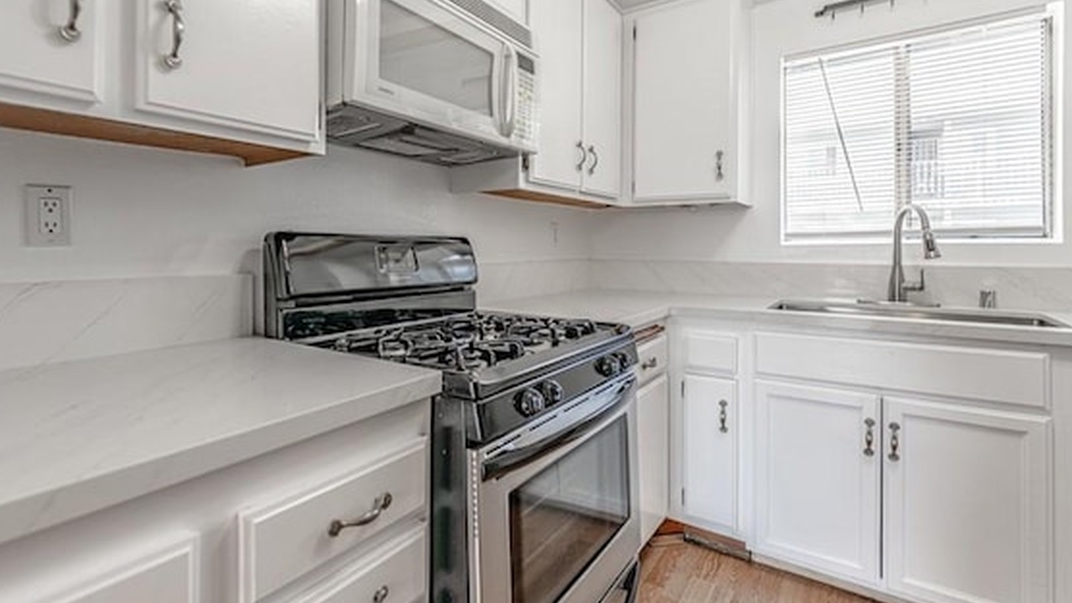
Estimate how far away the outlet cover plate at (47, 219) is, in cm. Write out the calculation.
Edges: (47, 184), (47, 246)
True size ≈ 12.0 cm
Size in pixels = 246 − 184 = 62 px
Focal length ≈ 560 px
Depth = focal length × true size ÷ size in pixels = 560 × 12.0 ÷ 62 = 108.4 cm
